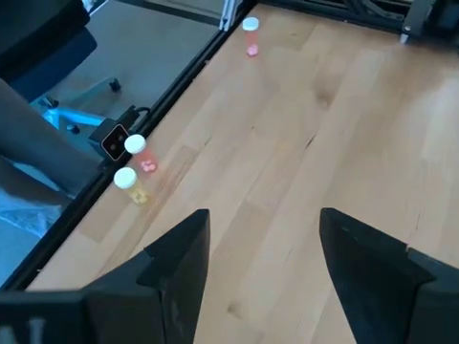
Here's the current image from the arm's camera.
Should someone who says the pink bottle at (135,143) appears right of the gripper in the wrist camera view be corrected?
Yes.

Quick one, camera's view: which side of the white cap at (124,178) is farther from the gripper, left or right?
Left.

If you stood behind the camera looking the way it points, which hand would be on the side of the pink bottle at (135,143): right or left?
Left.

